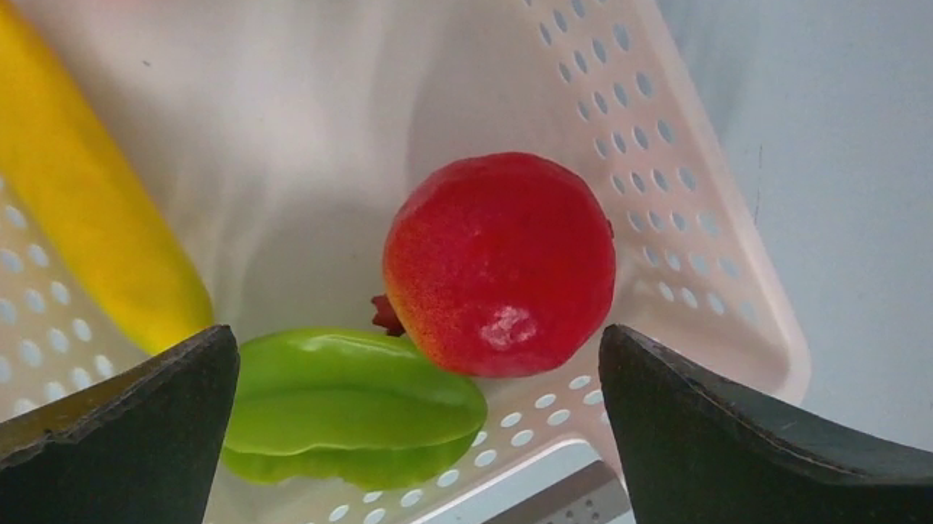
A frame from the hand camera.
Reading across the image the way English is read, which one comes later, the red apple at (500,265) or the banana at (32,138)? the red apple
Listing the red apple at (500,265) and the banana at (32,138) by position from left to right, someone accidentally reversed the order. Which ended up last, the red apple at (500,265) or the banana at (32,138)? the banana
